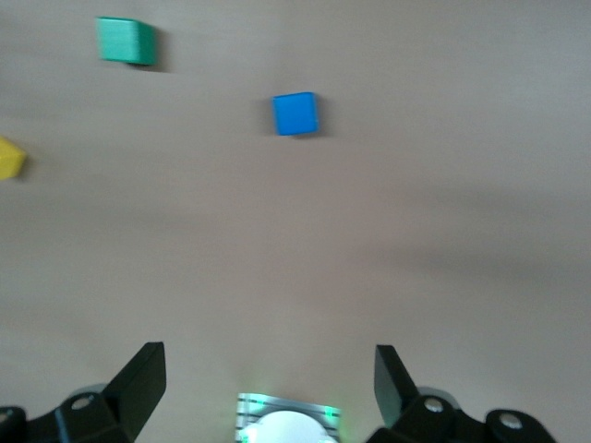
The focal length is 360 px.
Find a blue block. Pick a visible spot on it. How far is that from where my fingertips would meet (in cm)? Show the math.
Where the fingertips would meet: at (274, 352), depth ≈ 16.4 cm
Blue block: at (296, 114), depth ≈ 44.9 cm
Ahead = object depth - fingertip depth = 44.9 - 16.4 = 28.5 cm
Right of the fingertips ≈ 1.0 cm
Down from the fingertips ≈ -19.6 cm
Distance = √(ahead² + right² + down²) = √(28.5² + 1.0² + (-19.6)²) = 34.6 cm
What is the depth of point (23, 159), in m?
0.565
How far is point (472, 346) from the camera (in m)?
0.599
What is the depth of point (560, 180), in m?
0.493
